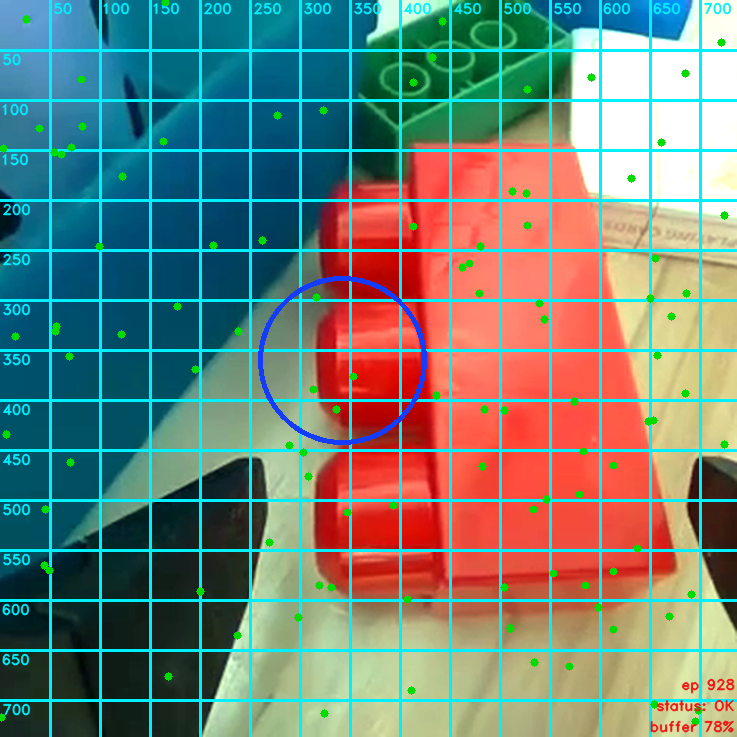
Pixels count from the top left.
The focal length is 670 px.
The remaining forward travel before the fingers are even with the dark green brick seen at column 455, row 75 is 9.4 centimetres.
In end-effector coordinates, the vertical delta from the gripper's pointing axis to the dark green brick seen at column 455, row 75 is 7.0 centimetres up.
